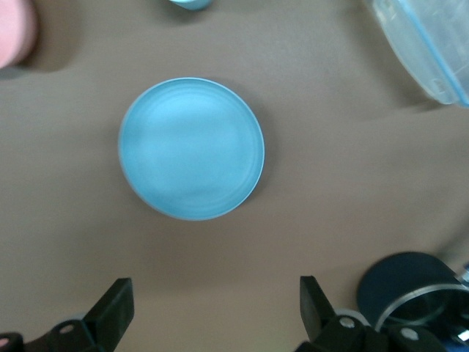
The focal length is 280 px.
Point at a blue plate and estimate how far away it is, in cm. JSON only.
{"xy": [191, 147], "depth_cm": 40.3}
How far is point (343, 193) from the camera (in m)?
0.422
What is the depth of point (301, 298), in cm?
14.4
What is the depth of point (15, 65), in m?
0.377
